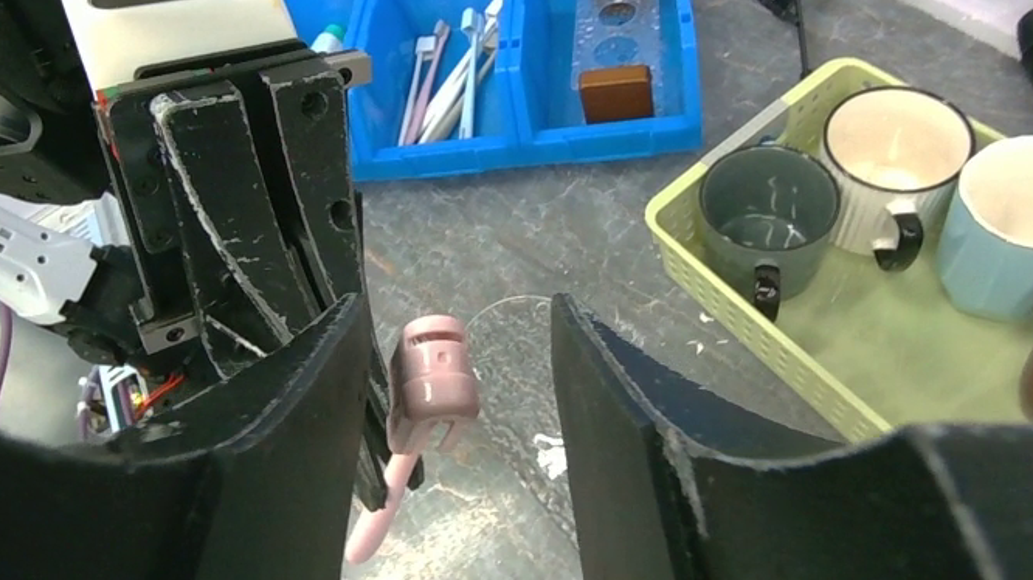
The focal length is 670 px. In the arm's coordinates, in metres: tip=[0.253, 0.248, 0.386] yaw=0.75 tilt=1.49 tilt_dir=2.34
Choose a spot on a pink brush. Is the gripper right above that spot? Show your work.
Pink brush: at (435, 388)
Where the gripper would land: (613, 555)
Offset right in the image ≈ -0.003 m
Offset up in the image ≈ -0.021 m, after correcting for the viewing angle (in raw pixels, the point is above the landing spot)
Image right, in the arm's axes = (cos(yaw), sin(yaw)) = (cos(0.75), sin(0.75)) = (0.732, 0.682)
Image up, in the arm's axes = (-sin(yaw), cos(yaw)) = (-0.682, 0.732)
Move = offset right × image right + offset up × image up = -0.003 × (0.732, 0.682) + (-0.021) × (-0.682, 0.732) = (0.012, -0.017) m
Goal = tip + move = (0.253, 0.248) + (0.012, -0.017) = (0.265, 0.231) m
Distance to move = √(0.012² + (-0.017)²) = 0.021 m
Lined up (within 0.02 m)? 0.021 ≥ 0.02, so no
